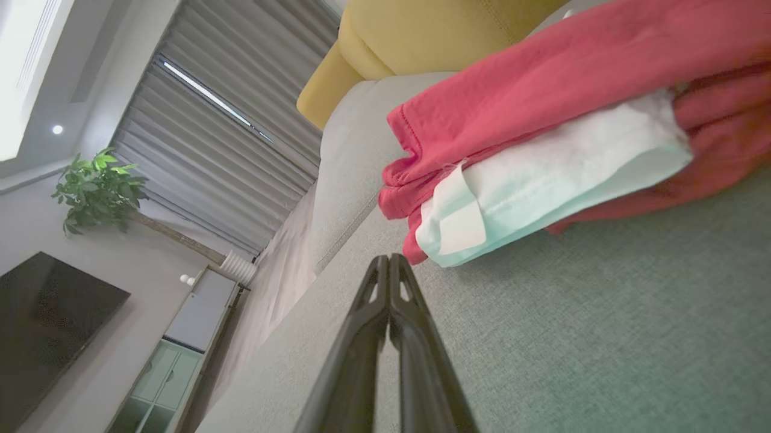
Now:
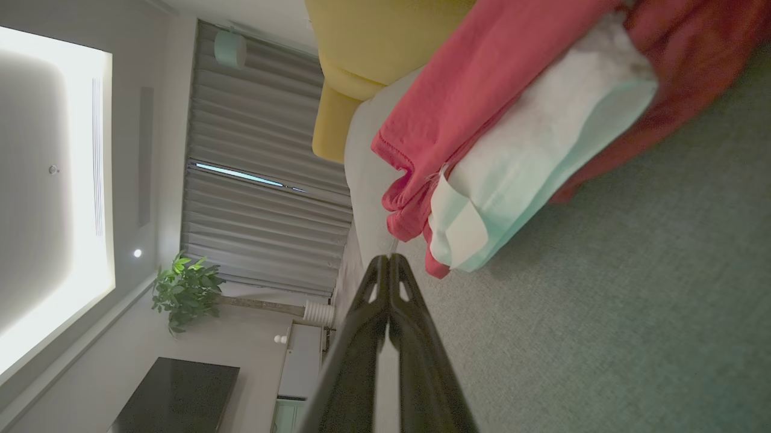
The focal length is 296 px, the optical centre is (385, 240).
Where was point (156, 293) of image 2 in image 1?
[63, 182]
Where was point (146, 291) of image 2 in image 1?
[52, 175]
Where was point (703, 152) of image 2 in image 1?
[686, 232]
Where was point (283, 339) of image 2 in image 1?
[190, 281]
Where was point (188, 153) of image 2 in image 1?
[160, 47]
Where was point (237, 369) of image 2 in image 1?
[127, 295]
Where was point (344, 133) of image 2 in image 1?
[335, 101]
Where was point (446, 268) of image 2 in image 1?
[423, 256]
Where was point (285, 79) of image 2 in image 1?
[297, 21]
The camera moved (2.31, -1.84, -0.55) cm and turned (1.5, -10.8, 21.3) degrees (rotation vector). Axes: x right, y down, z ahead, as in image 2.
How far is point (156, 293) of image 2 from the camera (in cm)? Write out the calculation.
Same point in image 1: (63, 182)
Lens distortion: too large to triangulate
Estimated depth ≈ 309.3 cm
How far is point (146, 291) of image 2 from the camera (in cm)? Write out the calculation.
Same point in image 1: (52, 175)
Lens distortion: too large to triangulate
Estimated depth ≈ 342.4 cm
